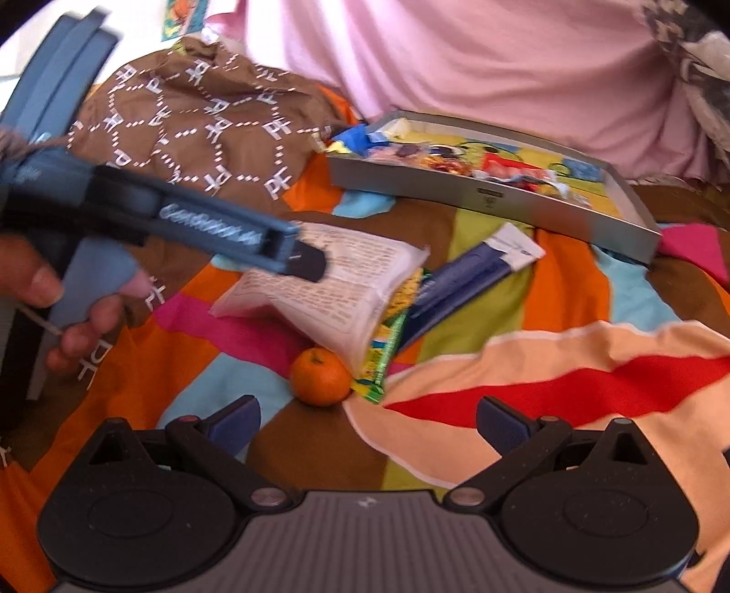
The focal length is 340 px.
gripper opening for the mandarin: 4cm
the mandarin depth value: 18cm
